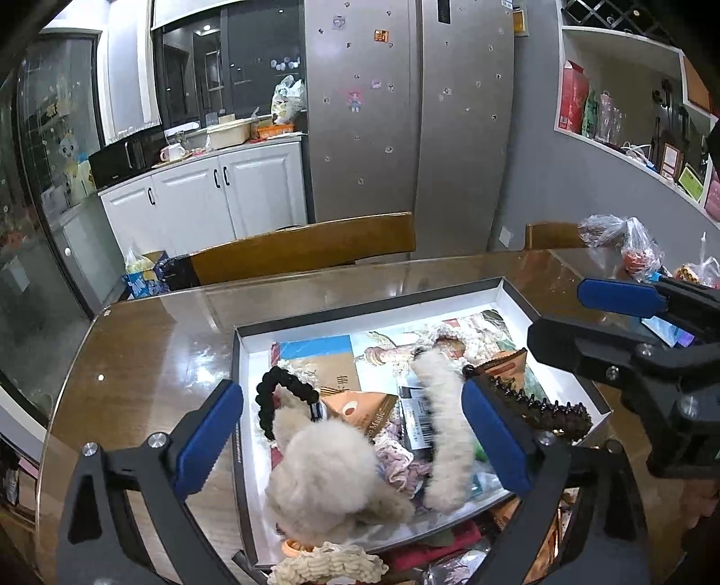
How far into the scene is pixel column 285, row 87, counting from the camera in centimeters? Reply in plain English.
Roughly 112.5 centimetres.

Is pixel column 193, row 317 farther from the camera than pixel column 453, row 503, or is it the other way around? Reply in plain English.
Farther: pixel column 193, row 317

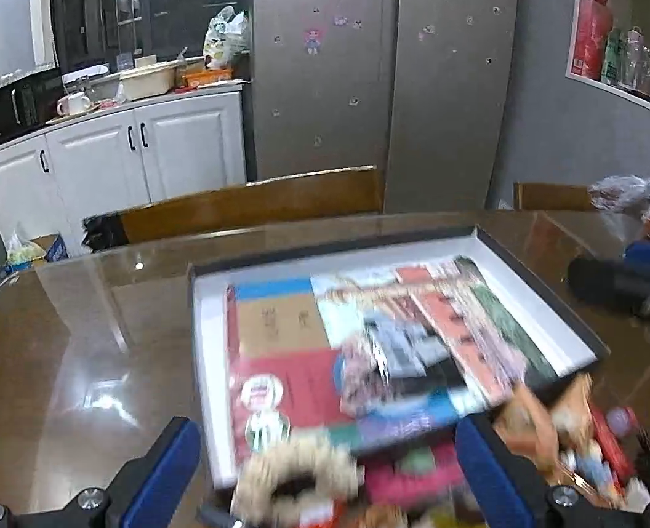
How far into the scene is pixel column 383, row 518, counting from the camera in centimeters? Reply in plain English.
Roughly 15.1 centimetres.

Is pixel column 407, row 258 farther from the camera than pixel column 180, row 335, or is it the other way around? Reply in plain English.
Farther: pixel column 407, row 258

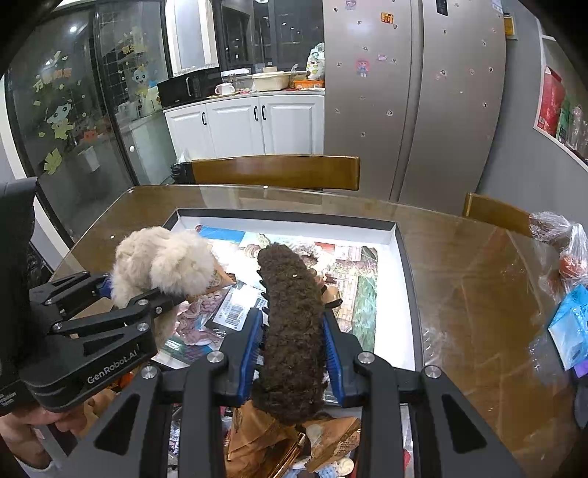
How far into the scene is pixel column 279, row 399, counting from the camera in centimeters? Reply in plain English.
Roughly 8.0 centimetres.

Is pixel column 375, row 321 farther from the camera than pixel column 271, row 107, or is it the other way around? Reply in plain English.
Farther: pixel column 271, row 107

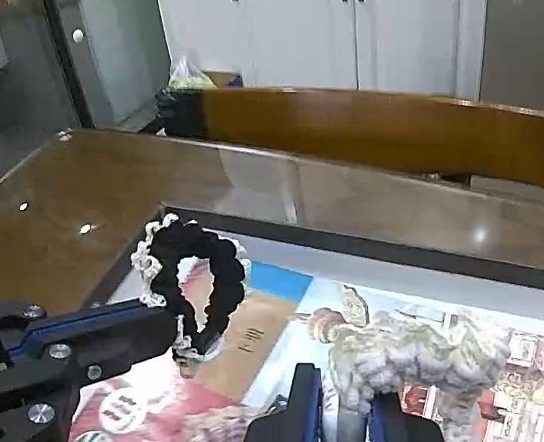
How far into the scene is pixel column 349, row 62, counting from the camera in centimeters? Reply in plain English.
Roughly 159.8 centimetres.

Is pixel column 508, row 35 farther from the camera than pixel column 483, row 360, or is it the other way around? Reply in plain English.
Farther: pixel column 508, row 35

